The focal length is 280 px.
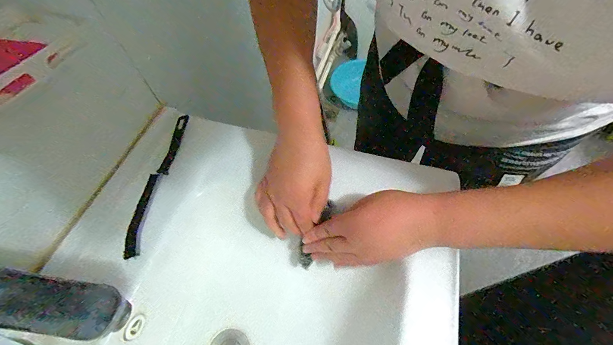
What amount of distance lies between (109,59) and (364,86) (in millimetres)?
351

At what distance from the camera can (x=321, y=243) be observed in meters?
0.35

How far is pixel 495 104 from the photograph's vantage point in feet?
0.96

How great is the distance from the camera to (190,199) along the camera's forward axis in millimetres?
401

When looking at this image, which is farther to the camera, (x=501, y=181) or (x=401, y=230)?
(x=501, y=181)

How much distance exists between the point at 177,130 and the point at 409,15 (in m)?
0.37

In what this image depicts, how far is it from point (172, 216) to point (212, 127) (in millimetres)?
153

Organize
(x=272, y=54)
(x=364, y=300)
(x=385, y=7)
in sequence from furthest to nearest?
1. (x=364, y=300)
2. (x=272, y=54)
3. (x=385, y=7)

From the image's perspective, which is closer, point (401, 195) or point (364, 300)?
point (401, 195)

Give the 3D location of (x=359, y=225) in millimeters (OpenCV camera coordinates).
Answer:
(59, 59, 308)

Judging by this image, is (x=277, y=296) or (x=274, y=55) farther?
(x=277, y=296)

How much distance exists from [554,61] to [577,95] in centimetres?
5.0

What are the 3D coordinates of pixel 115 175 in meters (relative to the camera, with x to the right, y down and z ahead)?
(-0.271, 0.005, 0.395)

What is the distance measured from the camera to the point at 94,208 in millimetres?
370

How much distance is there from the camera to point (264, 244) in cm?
42.8

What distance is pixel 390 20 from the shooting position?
0.24 metres

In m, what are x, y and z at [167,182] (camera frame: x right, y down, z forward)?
(-0.203, 0.014, 0.406)

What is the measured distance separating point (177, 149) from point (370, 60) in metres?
0.32

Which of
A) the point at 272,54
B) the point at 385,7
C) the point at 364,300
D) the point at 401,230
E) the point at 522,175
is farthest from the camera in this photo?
the point at 522,175

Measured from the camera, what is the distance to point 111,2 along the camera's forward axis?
0.35 metres

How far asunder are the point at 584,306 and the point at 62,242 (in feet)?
1.98

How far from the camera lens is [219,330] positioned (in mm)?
402

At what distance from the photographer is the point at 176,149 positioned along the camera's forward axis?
0.43m
